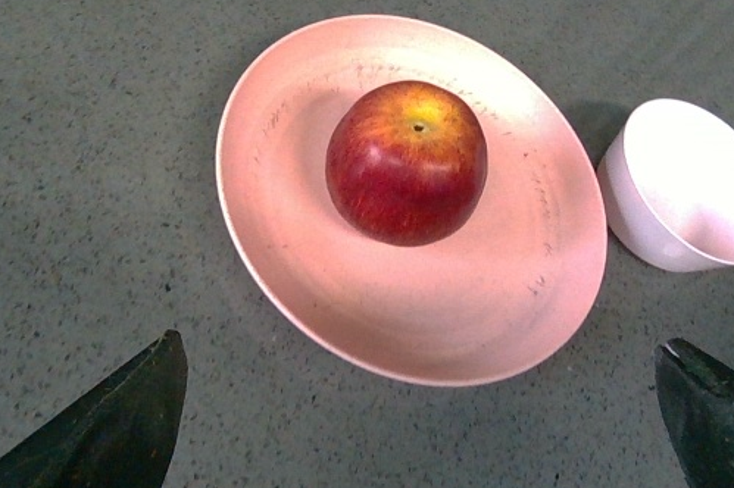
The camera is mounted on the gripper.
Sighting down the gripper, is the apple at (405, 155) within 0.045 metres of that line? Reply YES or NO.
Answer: YES
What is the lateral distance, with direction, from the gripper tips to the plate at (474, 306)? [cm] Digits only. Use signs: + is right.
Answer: 5.1
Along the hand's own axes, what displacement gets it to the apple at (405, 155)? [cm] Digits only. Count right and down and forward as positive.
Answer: 1.0, 3.2, 16.8
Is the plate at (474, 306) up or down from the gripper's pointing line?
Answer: down
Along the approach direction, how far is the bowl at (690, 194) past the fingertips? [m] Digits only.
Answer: 0.289
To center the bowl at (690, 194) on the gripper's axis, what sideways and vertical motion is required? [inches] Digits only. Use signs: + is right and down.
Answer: 8.7, 4.4
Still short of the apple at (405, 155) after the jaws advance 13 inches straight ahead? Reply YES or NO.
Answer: NO
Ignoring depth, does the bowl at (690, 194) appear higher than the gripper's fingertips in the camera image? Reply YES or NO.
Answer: YES
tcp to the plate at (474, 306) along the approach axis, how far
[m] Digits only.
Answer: 0.177
